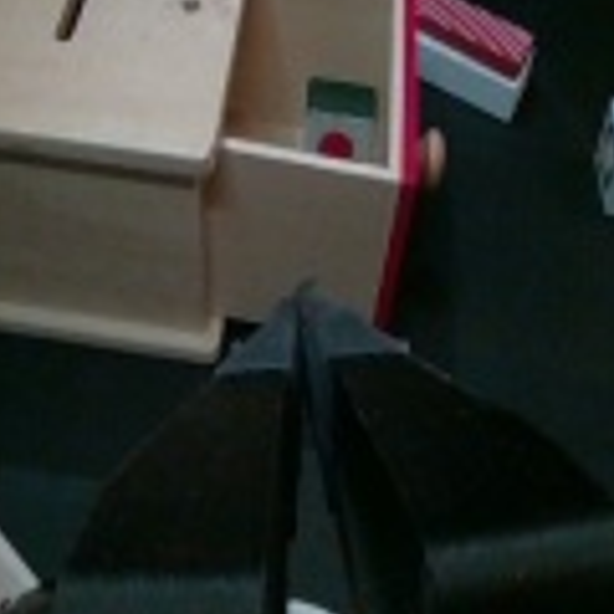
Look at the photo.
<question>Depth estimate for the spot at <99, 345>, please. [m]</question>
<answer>The depth is 0.441m.</answer>
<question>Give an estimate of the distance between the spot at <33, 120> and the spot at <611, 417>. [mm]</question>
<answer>It's about 319mm.</answer>
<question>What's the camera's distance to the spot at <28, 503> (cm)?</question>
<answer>It's 39.3cm away.</answer>
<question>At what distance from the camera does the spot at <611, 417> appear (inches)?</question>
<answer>Roughly 17.4in from the viewpoint.</answer>
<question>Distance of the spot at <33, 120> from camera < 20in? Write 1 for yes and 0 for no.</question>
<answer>1</answer>
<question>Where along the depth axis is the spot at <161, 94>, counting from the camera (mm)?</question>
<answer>It's roughly 367mm from the lens.</answer>
